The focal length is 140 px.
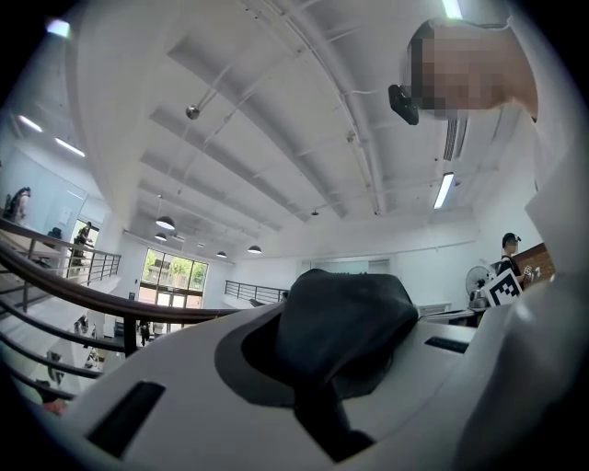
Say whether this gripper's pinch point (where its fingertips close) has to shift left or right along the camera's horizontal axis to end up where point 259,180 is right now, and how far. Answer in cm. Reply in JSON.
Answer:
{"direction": "left", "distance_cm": 98.3}

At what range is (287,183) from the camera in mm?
3634

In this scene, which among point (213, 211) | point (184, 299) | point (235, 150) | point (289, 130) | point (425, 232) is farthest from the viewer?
point (184, 299)

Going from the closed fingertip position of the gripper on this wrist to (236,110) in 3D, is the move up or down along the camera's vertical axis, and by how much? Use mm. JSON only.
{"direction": "up", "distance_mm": 1803}

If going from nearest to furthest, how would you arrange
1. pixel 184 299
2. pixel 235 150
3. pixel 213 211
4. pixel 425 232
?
pixel 235 150 < pixel 425 232 < pixel 213 211 < pixel 184 299

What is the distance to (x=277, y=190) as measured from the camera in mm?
3990

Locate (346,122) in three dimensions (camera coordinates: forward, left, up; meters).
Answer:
(1.720, -0.775, 1.714)

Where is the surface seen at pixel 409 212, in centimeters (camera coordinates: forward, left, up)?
(348.5, -340.7, 68.0)

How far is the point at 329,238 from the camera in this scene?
489.0 cm

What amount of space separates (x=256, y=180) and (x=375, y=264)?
5.257 m

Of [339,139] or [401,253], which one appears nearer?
[339,139]

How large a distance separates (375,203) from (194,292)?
29.963ft

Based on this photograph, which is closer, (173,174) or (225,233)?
(173,174)

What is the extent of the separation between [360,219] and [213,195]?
486.4 cm

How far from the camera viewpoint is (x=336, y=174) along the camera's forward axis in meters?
3.050

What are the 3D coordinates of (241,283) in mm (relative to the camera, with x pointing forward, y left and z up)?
(6585, 2747, -2505)

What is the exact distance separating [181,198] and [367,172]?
5741mm

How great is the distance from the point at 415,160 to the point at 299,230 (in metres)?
4.488

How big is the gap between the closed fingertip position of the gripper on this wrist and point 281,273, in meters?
5.776

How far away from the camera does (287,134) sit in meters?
2.226

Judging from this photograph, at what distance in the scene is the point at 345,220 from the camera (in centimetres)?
473.9

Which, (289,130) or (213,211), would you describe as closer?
(289,130)

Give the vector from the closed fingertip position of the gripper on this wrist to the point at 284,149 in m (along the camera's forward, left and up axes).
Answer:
(2.297, 0.216, 1.680)

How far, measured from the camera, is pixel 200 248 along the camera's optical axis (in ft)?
20.194

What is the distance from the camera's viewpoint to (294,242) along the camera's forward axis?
5.677 meters

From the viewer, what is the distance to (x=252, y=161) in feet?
9.657

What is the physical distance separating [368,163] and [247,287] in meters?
6.845
